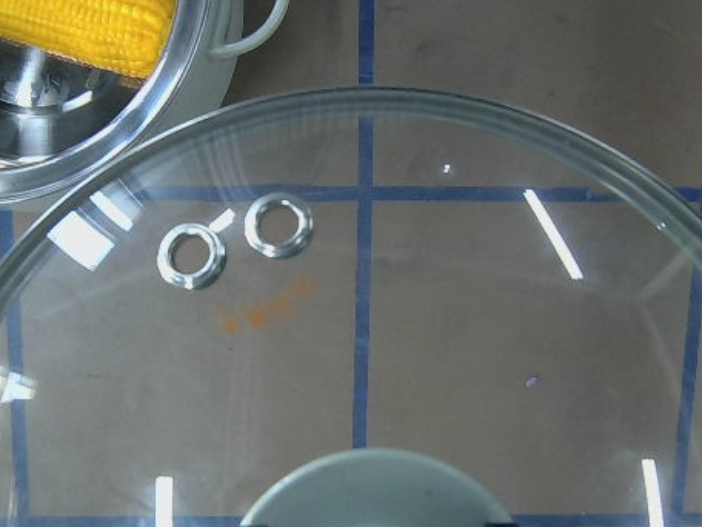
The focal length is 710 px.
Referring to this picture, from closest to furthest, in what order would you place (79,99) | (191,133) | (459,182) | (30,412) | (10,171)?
1. (191,133)
2. (30,412)
3. (10,171)
4. (79,99)
5. (459,182)

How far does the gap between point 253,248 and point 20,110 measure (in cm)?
24.9

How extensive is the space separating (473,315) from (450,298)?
0.064ft

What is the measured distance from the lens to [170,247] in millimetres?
234

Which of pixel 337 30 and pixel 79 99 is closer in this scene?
pixel 79 99

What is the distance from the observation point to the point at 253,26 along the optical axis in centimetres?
46.3

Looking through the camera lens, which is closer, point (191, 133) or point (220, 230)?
point (191, 133)

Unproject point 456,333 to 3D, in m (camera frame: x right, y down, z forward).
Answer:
(0.072, 0.048, 0.485)

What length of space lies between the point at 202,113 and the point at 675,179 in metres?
0.319

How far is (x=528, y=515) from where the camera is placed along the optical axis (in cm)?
49.3

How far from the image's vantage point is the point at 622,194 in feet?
0.675

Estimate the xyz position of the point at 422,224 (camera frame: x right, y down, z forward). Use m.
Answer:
(0.047, -0.025, 0.468)

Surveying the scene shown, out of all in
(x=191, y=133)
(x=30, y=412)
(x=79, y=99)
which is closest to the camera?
(x=191, y=133)

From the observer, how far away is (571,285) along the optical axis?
455 millimetres

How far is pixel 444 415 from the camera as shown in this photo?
19.36 inches

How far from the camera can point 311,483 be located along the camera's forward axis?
14.8 centimetres

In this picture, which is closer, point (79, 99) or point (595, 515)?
point (79, 99)

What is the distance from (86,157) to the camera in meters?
0.348

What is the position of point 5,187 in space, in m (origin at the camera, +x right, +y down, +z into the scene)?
(-0.170, -0.037, 0.346)

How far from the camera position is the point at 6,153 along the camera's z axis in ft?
1.379

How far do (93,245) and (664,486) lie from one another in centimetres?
38.3

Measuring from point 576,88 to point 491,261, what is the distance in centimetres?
12.9

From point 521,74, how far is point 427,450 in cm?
26.3
